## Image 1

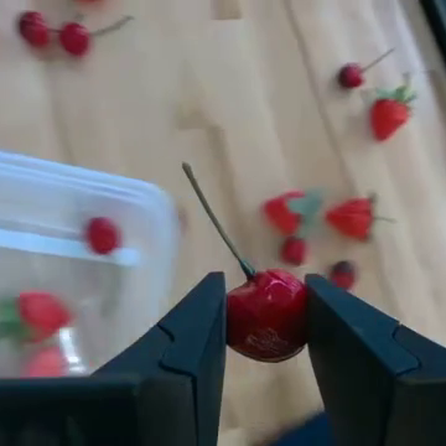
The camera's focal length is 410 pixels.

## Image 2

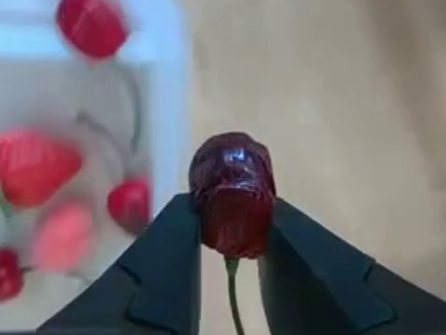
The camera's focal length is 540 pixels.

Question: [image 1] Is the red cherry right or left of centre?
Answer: Left

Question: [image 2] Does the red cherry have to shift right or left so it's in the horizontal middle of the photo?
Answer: Right

